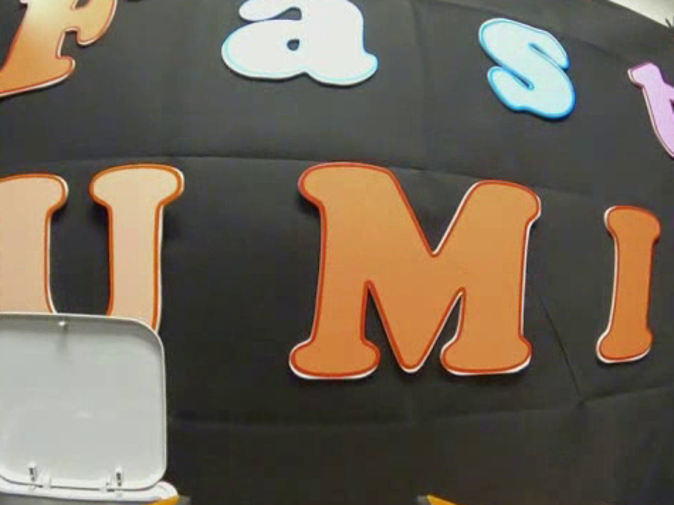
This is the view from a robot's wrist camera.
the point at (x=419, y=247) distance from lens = 62.2cm.
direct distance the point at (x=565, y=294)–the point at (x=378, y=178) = 37.8cm.
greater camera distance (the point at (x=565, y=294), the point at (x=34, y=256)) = The point at (x=565, y=294).
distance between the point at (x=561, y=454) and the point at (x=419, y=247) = 51.5cm.
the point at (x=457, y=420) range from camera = 63.3cm.
